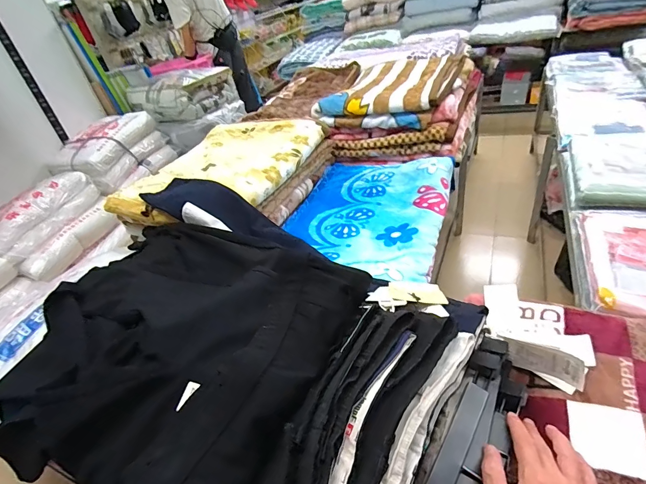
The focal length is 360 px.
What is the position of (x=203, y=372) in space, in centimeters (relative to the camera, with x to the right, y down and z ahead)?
(-17.8, 19.4, 51.3)

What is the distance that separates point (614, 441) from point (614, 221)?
65.4 cm

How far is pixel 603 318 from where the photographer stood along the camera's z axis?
54.6 centimetres

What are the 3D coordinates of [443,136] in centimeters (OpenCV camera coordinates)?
(42.2, -37.0, 130.0)

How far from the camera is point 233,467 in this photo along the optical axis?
43.0cm

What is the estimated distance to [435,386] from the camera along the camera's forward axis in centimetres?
43.6

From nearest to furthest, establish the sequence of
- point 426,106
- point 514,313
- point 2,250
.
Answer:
point 514,313
point 426,106
point 2,250

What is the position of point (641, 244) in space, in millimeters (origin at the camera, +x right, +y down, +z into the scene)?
(710, 7, 820)

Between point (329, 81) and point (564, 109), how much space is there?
1.135 meters

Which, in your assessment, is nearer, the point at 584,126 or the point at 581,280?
the point at 581,280

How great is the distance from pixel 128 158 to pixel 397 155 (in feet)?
5.439

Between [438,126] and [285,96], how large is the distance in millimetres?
950

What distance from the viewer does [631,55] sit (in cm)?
197.2

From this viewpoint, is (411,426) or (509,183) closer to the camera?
(411,426)

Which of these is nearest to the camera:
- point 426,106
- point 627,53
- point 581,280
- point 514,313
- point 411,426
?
point 411,426

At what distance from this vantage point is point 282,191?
3.982 ft

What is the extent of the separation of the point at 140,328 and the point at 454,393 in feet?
1.672

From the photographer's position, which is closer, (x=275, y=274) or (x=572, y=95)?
(x=275, y=274)

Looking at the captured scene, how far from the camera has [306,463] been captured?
0.388 meters

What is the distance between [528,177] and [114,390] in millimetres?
2488

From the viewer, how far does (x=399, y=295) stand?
589 millimetres

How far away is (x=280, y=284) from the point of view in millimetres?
598

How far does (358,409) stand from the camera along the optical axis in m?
0.415
